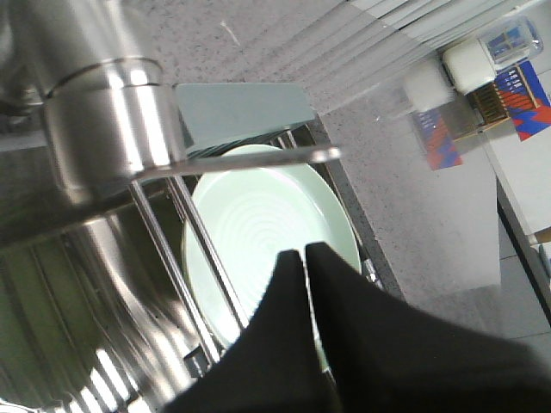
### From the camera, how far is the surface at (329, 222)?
390 millimetres.

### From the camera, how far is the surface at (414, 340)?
70 millimetres.

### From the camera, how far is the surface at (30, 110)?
158 millimetres.

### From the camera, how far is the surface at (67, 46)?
115 millimetres.

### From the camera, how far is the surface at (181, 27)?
262 millimetres.

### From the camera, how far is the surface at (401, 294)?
404 millimetres.

